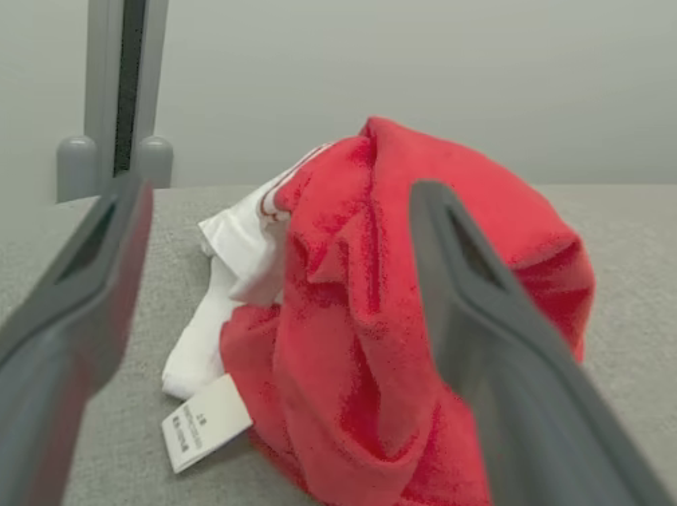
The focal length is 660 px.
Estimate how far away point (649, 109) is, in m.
0.879
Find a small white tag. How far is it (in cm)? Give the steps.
Pixel: (211, 419)
Opposite edges: (166, 446), (240, 397)
Size in the image = sqrt((240 - 166)^2 + (446 - 397)^2) = 89 px
True size ≈ 3.0 cm
Distance from the camera = focal length * true size / size in the image = 660 * 3.0 / 89 = 22.2 cm
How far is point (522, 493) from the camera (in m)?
0.063
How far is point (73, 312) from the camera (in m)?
0.078
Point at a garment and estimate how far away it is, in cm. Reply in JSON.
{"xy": [365, 426], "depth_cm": 17.9}
